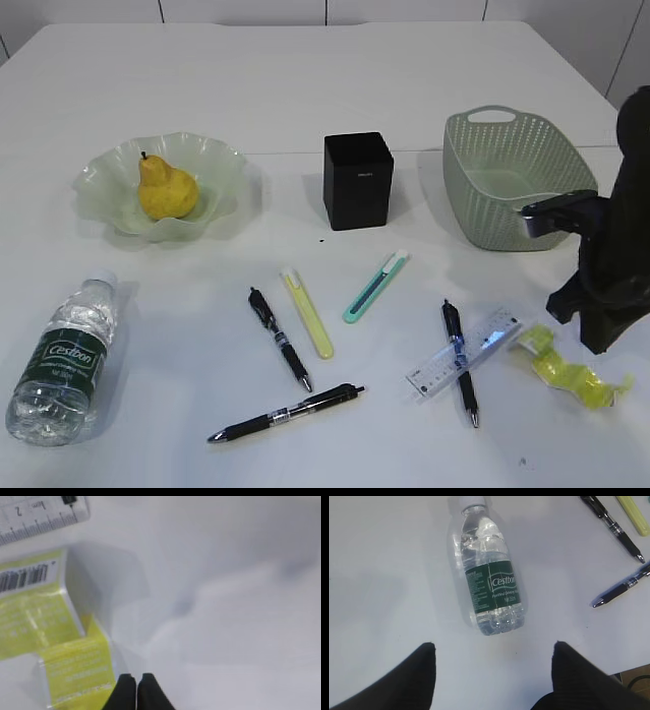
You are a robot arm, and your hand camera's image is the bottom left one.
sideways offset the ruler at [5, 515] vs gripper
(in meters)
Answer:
Roughly 0.05 meters left.
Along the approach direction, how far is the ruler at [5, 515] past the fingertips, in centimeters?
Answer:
Still 3 centimeters.
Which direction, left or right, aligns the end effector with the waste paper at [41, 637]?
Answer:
Going by the photo, left.
